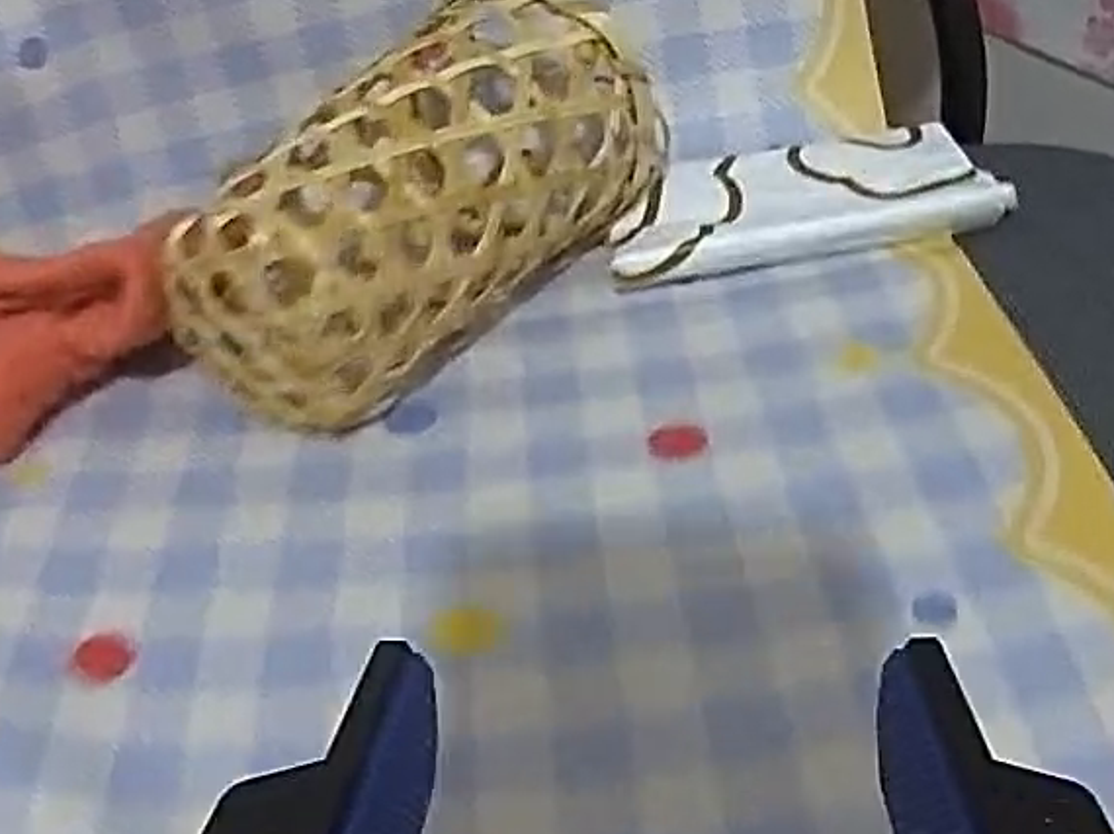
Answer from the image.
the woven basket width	0.07 metres
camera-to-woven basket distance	0.32 metres
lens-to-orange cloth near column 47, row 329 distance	0.30 metres
